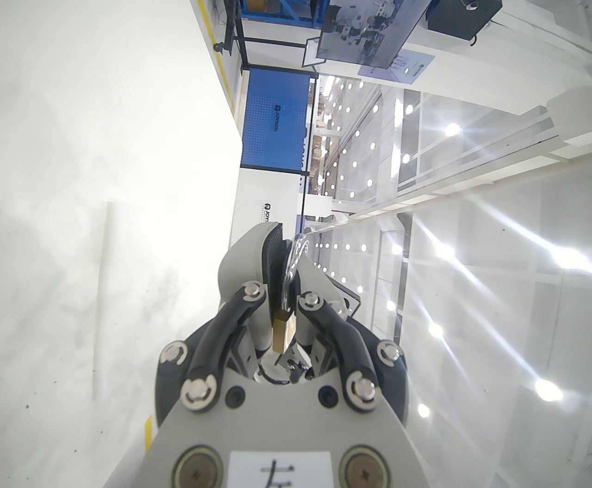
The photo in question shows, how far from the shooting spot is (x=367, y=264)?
5834 mm

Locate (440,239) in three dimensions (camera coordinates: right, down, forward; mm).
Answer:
(2892, -94, 4089)

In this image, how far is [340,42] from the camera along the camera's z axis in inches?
84.36

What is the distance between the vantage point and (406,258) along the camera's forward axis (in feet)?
15.85

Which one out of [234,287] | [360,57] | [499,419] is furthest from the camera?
[499,419]

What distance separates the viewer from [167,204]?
0.29 metres

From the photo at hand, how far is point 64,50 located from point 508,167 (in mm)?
4965

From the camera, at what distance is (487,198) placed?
11.655 feet

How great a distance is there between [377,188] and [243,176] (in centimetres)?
340.8

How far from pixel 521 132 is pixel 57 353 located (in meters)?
5.29

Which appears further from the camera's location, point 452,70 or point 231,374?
point 452,70

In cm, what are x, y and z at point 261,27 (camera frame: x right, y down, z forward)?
(-31.6, -265.8, 254.7)

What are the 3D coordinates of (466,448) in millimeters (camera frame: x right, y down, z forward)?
(2998, 3400, 3293)

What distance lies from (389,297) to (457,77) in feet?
13.71

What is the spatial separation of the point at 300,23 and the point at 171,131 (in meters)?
3.27

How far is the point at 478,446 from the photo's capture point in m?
3.15

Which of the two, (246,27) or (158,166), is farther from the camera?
(246,27)

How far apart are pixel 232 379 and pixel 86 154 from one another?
0.649 ft

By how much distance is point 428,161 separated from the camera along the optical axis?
423.4 centimetres

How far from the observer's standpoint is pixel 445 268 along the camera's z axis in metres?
3.96

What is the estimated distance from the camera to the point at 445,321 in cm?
387.3

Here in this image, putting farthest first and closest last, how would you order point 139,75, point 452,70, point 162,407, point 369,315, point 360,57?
point 369,315 → point 452,70 → point 360,57 → point 139,75 → point 162,407

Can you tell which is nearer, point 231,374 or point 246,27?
point 231,374
